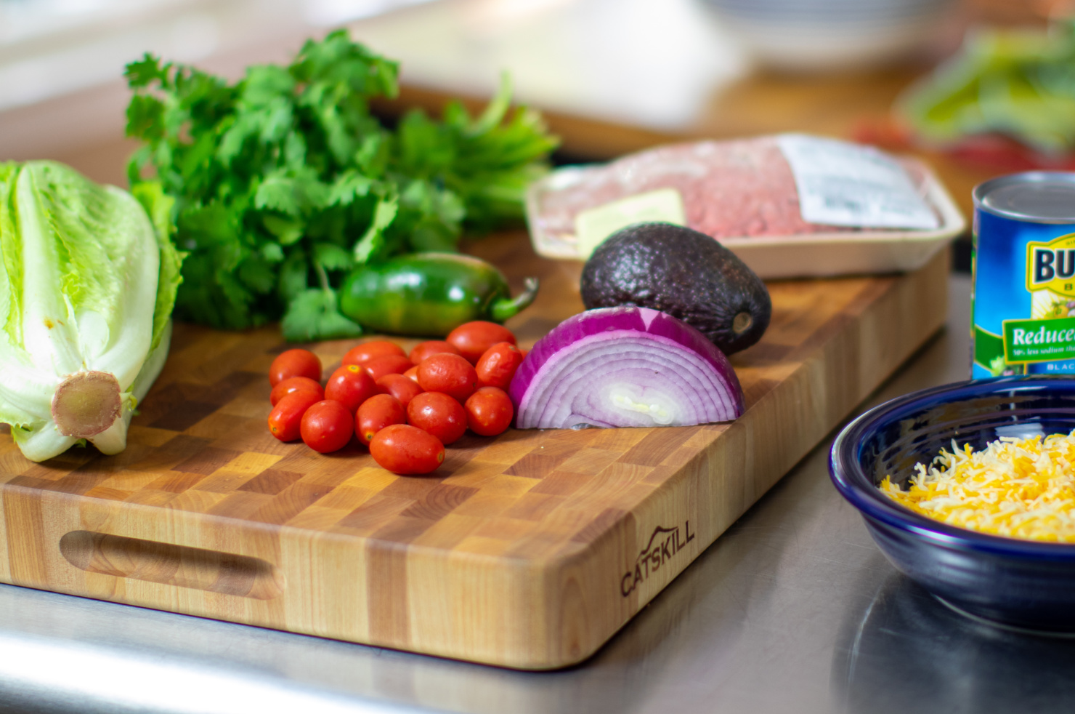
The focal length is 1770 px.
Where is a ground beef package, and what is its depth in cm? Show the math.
Location: (752, 202)
Opposite edges: (530, 195), (956, 209)
Size in pixels = √((956 − 530)² + (209 − 195)²) = 426 px
Actual size ≈ 19.7 cm
Distance from the camera = focal length × actual size / size in pixels = 1770 × 19.7 / 426 = 81.9 cm
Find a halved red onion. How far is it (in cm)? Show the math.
Location: (625, 373)
Opposite edges: (515, 375), (734, 373)
Size in pixels = √((734 − 515)² + (375 − 373)²) = 219 px
Actual size ≈ 8.4 cm
Distance from the camera = focal length × actual size / size in pixels = 1770 × 8.4 / 219 = 67.9 cm
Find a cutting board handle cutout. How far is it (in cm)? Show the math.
Location: (172, 565)
Opposite edges: (60, 545), (282, 584)
Size in pixels = √((282 − 60)² + (584 − 545)²) = 225 px
Actual size ≈ 8.3 cm
Distance from the camera = focal length × actual size / size in pixels = 1770 × 8.3 / 225 = 65.3 cm
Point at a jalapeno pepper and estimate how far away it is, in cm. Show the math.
Location: (430, 294)
Opposite edges: (340, 296), (535, 289)
Size in pixels = √((535 − 340)² + (296 − 289)²) = 195 px
Actual size ≈ 8.5 cm
Distance from the camera = focal length × actual size / size in pixels = 1770 × 8.5 / 195 = 77.2 cm
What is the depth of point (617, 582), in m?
0.621
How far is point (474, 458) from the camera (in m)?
0.670
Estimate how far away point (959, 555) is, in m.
0.585
